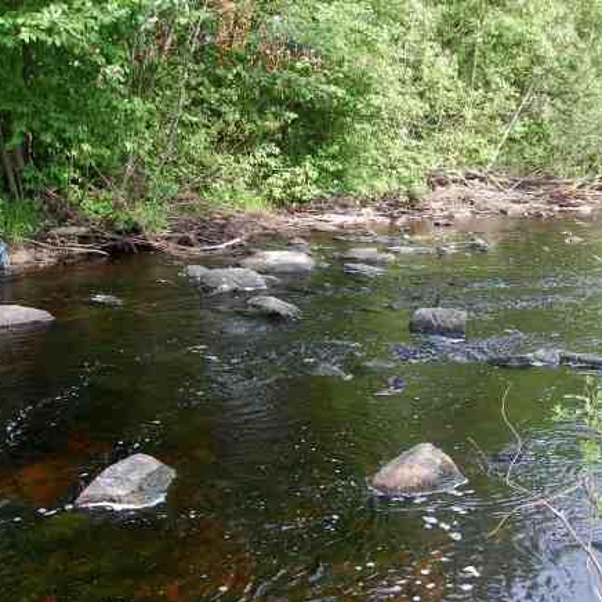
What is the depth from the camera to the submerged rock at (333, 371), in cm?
800.8
